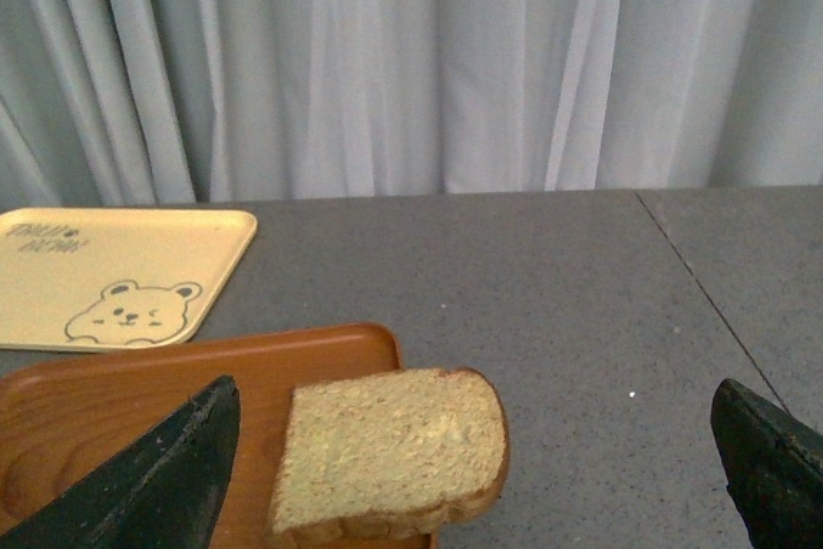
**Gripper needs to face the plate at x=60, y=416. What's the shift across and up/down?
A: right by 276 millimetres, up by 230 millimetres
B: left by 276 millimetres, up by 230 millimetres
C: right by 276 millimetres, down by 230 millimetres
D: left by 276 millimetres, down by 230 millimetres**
D

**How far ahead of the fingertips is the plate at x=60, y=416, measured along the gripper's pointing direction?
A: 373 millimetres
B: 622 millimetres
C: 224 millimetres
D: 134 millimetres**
C

